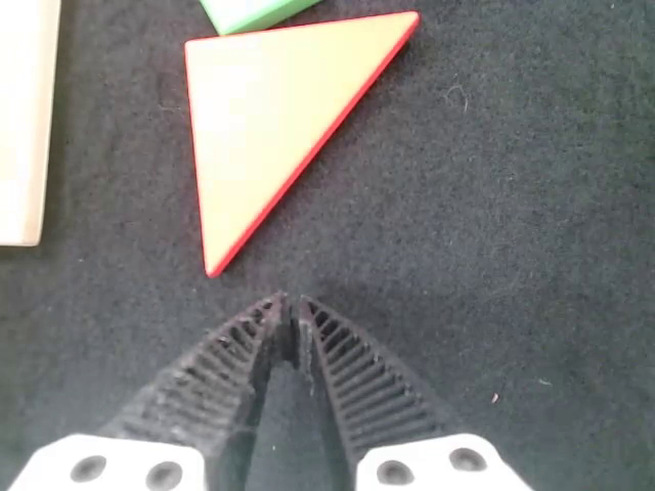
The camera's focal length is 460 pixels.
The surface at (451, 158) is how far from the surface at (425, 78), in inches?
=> Roughly 1.0 inches in a straight line.
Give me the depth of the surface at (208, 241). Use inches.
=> Its depth is about 5.2 inches.
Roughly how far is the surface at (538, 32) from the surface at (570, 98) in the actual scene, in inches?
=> The distance is about 0.9 inches.
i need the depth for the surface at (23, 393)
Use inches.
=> I'd estimate 5.5 inches.
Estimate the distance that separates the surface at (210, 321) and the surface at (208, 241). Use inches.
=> 1.0 inches
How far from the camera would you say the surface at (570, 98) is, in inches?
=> Close to 5.4 inches.
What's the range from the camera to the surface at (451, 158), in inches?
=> It's 5.5 inches away.
